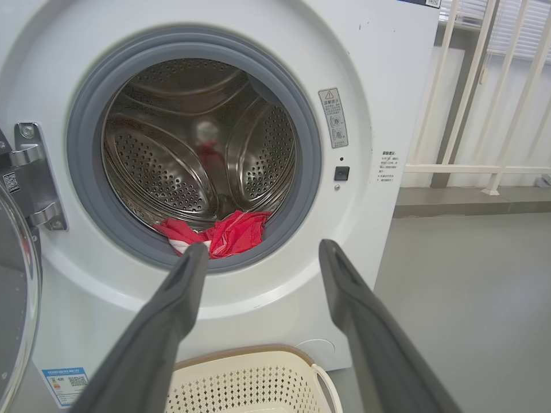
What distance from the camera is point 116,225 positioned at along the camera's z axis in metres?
0.39

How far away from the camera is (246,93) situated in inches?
26.62

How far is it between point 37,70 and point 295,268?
436 mm

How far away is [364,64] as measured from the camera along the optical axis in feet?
1.18

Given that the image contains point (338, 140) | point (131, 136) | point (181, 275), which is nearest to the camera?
point (181, 275)

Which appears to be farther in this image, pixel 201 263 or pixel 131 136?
pixel 131 136

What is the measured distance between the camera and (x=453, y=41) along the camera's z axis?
4.630 feet

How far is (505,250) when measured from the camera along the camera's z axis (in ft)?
3.87

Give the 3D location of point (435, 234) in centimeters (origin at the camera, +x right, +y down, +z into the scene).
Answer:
(75.0, 13.2, 130.3)

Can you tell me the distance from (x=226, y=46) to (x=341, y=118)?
0.18 meters

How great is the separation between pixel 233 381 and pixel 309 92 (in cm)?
52.0

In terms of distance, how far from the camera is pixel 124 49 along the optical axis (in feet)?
1.04

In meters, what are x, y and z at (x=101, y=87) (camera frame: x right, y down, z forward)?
(-0.201, -0.138, 0.323)

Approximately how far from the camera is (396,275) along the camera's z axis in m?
0.99

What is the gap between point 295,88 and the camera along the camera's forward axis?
368 mm

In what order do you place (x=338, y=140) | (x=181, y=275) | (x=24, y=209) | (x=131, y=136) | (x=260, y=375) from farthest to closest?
(x=131, y=136), (x=260, y=375), (x=338, y=140), (x=24, y=209), (x=181, y=275)

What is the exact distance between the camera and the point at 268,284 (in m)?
0.48

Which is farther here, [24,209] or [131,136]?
[131,136]

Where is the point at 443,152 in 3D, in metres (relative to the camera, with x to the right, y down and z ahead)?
(0.986, -0.314, 1.654)

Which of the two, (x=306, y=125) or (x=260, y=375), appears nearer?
(x=306, y=125)

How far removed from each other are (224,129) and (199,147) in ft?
0.26

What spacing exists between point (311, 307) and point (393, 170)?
27.4 cm

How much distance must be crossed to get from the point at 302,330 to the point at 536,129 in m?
1.99
